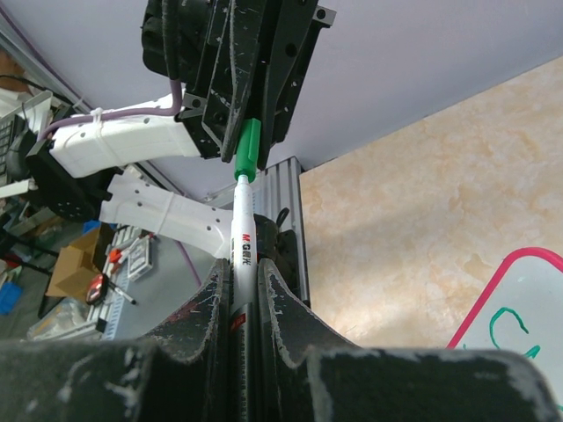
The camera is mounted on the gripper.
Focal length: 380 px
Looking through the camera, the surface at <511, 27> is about 66.7cm away.
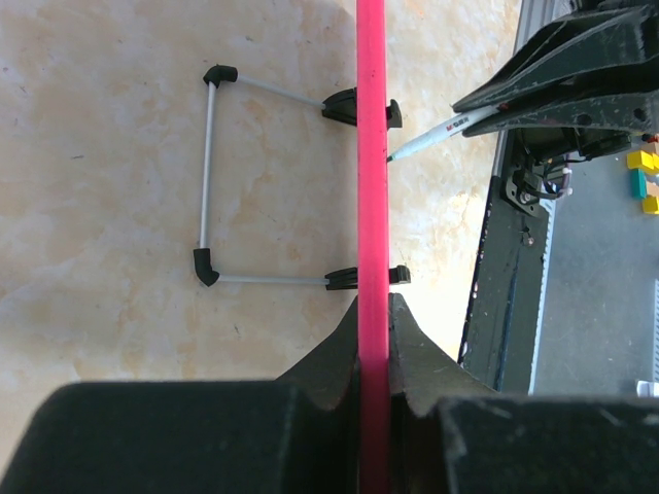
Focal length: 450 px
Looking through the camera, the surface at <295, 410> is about 3.6cm away.
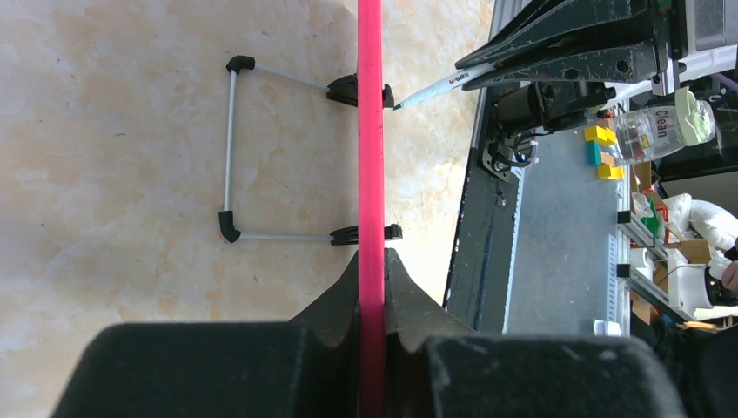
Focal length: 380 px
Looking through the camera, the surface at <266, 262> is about 31.6cm away.
